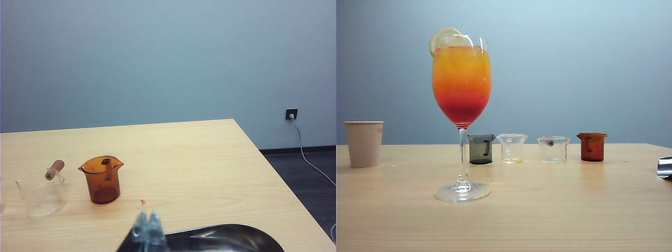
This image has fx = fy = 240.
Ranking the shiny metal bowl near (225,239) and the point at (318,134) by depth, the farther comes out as the point at (318,134).
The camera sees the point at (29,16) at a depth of 149.7cm.
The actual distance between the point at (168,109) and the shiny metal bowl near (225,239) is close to 157.2cm.
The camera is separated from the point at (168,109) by 182.7cm.
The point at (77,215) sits 37.6cm from the camera.
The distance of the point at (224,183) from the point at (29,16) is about 165.0cm.
